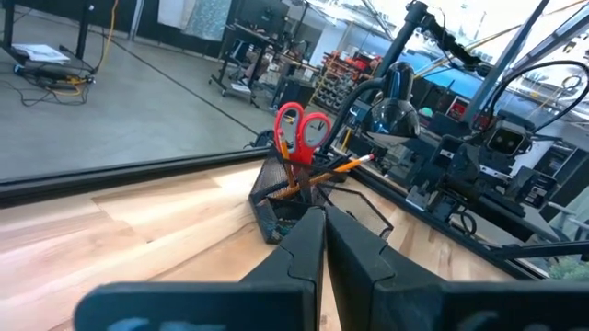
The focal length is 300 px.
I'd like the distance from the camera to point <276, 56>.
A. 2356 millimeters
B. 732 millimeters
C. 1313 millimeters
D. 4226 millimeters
D.
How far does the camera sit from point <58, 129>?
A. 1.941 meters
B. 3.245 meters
A.
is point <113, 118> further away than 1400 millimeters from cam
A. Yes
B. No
A.
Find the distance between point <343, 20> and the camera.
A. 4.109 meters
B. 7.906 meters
A.
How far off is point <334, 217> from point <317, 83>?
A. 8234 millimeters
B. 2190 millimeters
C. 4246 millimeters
C.
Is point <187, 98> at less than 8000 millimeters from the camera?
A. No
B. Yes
B.
